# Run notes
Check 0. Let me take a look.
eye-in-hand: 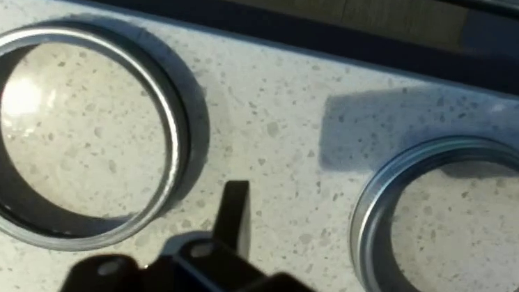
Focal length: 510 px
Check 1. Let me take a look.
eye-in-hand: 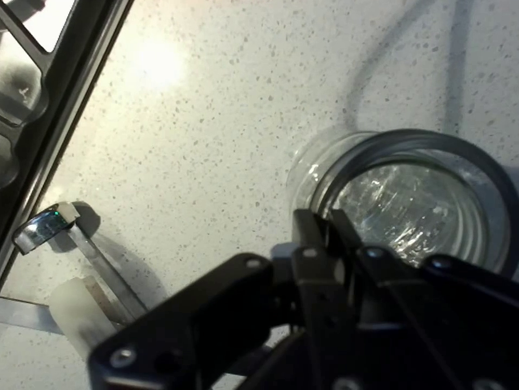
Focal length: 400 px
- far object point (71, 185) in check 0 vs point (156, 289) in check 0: Point (71, 185) in check 0
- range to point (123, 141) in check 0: 20.8 cm
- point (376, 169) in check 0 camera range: 21.0 cm
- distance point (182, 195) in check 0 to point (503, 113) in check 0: 13.6 cm
